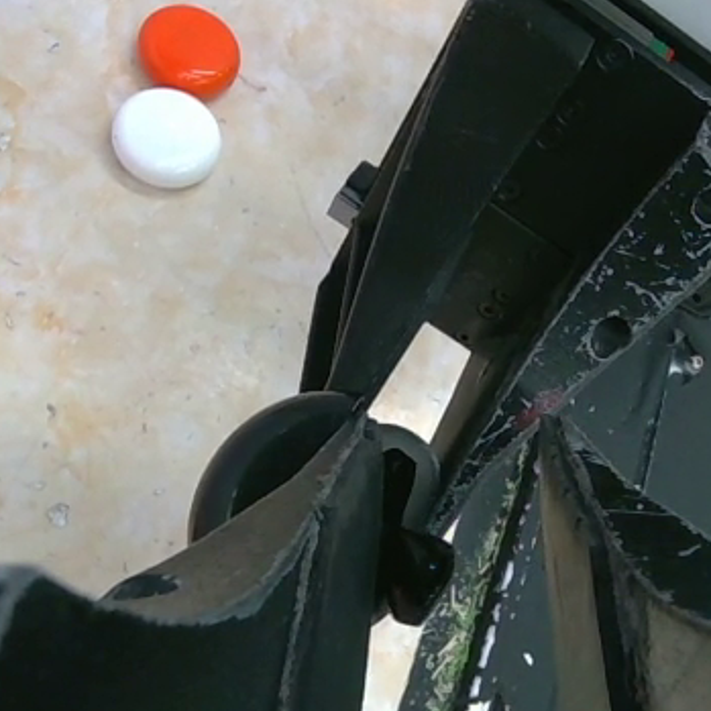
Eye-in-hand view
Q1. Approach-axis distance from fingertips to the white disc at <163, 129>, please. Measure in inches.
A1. around 9 inches

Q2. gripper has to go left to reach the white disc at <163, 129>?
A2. yes

